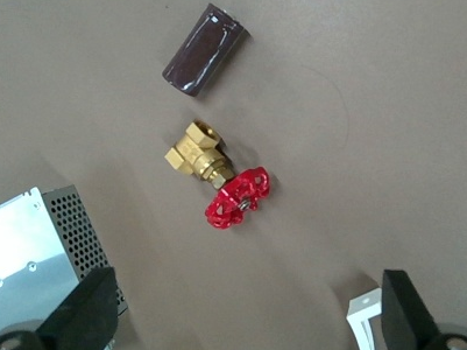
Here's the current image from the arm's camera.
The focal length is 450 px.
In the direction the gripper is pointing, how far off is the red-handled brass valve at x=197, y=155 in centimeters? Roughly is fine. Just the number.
15
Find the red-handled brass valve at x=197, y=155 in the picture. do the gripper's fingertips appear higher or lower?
lower
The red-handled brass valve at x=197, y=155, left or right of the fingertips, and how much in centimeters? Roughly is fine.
left 5
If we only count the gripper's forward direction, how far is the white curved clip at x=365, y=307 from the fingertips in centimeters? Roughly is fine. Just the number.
13
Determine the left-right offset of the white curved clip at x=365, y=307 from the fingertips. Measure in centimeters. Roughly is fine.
right 7
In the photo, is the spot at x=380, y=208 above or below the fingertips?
above
